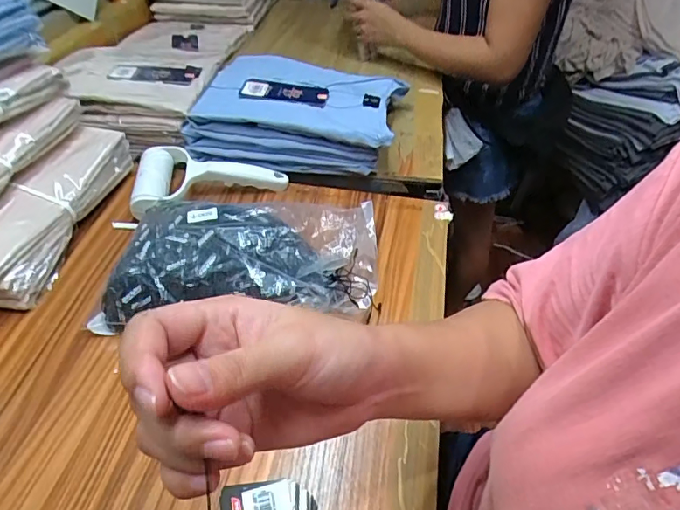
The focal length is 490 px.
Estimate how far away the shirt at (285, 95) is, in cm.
68.8
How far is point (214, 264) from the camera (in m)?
0.472
